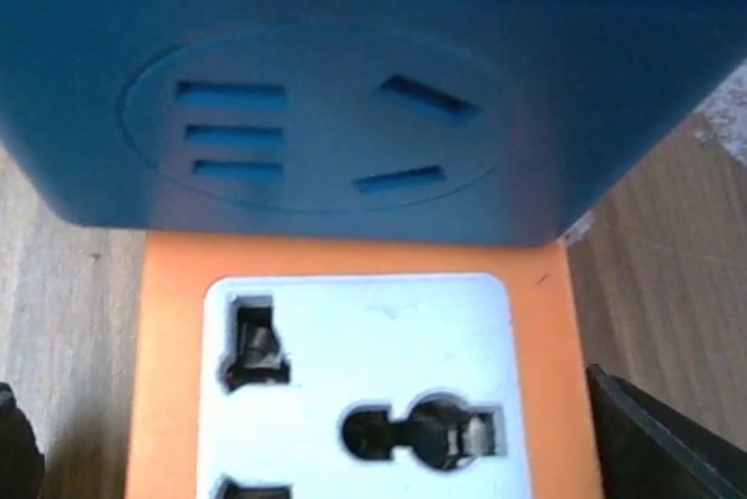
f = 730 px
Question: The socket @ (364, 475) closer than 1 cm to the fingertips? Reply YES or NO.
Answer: NO

